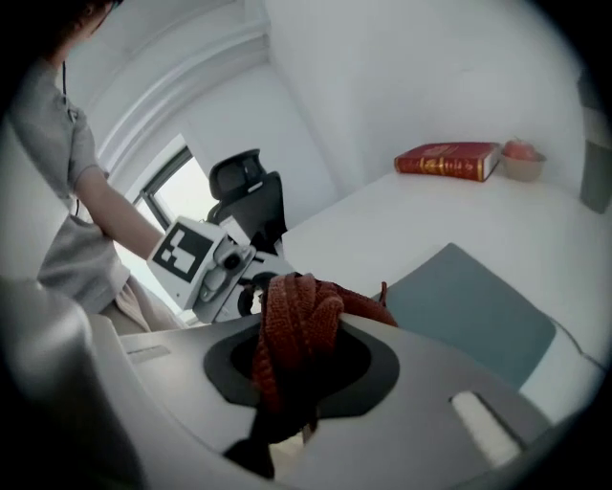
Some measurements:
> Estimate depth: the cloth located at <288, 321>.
0.055 m
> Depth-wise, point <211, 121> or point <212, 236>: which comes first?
point <212, 236>
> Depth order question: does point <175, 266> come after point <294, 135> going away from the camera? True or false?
false
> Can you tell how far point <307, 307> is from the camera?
0.061 m
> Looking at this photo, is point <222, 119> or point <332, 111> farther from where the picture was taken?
point <222, 119>
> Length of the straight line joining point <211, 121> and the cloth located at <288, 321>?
1.637 m
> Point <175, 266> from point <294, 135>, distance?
1.428 m
